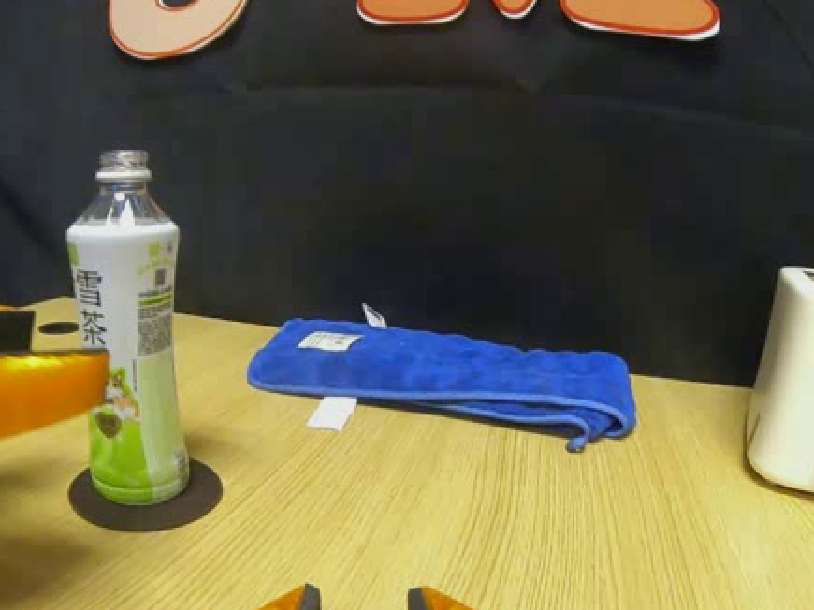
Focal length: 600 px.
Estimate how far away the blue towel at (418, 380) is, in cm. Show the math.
True size ≈ 31.6 cm
Opposite edges: (252, 361), (633, 406)
Apparent size = sqrt((633 - 252)^2 + (406 - 361)^2) = 384 px
Distance = focal length * true size / apparent size = 600 * 31.6 / 384 = 49.4 cm
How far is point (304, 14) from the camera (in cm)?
53.1
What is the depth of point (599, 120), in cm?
45.1
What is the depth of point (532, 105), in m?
0.472
